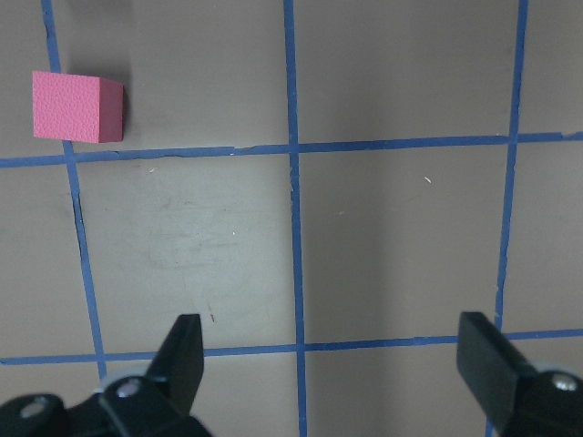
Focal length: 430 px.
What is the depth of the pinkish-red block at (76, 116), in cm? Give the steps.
True span ≈ 5.9 cm
Edges: (74, 141), (80, 75)
Span in the image = √((80 − 74)² + (141 − 75)²) = 66 px
Distance = focal length × true span / span in the image = 430 × 5.9 / 66 = 38.4 cm
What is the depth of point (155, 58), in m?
0.435
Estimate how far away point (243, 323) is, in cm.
50.5
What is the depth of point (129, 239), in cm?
47.8
